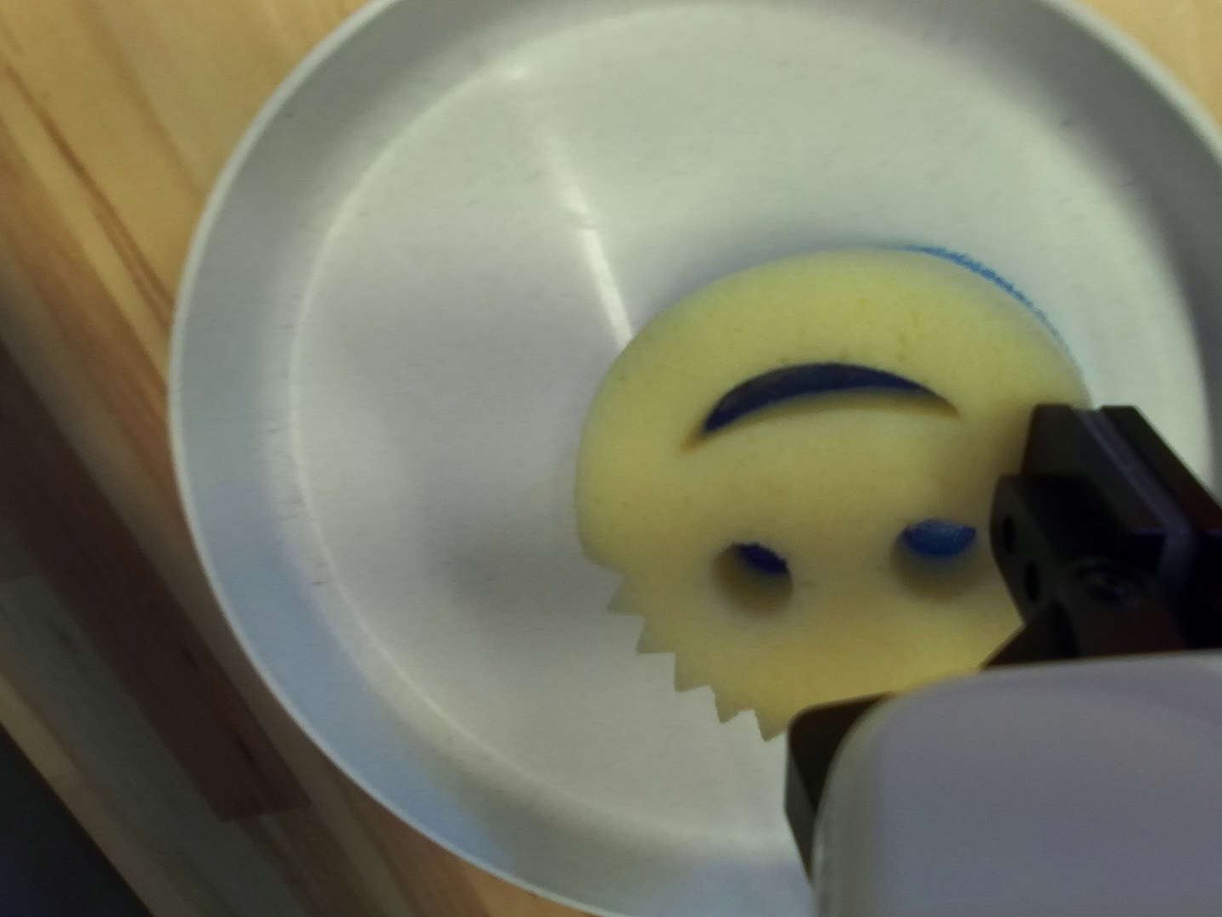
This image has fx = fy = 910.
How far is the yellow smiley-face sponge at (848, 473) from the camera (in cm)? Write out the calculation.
Physical size ≈ 9.4 cm
Edge pixels: (591, 559), (1086, 395)
Size in the image = √((1086 - 591)² + (559 - 395)²) = 521 px
Depth = focal length × physical size / size in the image = 910 × 9.4 / 521 = 16.4 cm
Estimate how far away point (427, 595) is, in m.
0.241
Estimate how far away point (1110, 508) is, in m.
0.122
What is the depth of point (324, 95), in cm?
17.4
